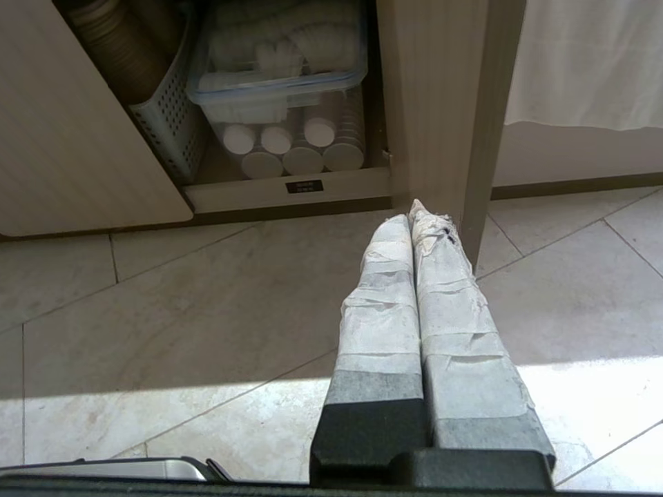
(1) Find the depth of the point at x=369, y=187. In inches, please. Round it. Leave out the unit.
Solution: 35
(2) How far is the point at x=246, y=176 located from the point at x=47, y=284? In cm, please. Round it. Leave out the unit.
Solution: 48
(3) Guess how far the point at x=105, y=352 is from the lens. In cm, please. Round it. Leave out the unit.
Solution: 86
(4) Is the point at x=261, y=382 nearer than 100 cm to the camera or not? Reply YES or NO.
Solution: YES.
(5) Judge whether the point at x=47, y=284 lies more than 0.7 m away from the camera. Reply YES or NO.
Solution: YES.
